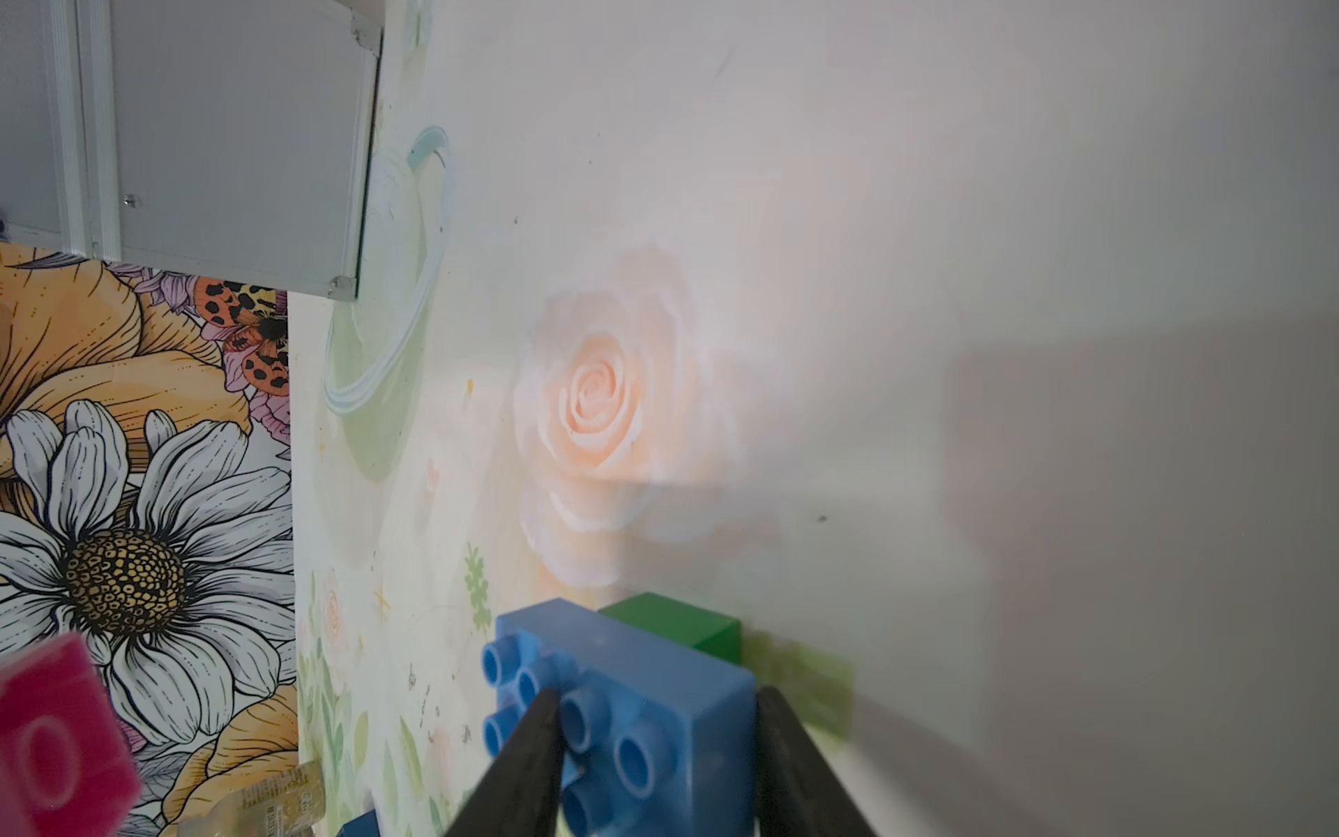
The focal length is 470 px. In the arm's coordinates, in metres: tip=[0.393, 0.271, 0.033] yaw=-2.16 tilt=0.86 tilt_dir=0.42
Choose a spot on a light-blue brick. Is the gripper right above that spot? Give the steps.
Light-blue brick: pixel (652, 667)
Spot straight below the gripper: (660, 704)
Gap right in the image ≈ -0.005 m
Gap up in the image ≈ 0.005 m
Image right, in the arm's axes = (cos(yaw), sin(yaw)) = (cos(-2.16), sin(-2.16)) = (-0.556, -0.831)
Image up, in the arm's axes = (-sin(yaw), cos(yaw)) = (0.831, -0.556)
Move = gap right × image right + gap up × image up = -0.005 × (-0.556, -0.831) + 0.005 × (0.831, -0.556) = (0.007, 0.001) m
Goal = tip + move = (0.393, 0.271) + (0.007, 0.001) = (0.400, 0.272) m
Length of the move = √(0.007² + 0.001²) = 0.007 m
Lined up (within 0.02 m)? 0.007 < 0.02, so yes
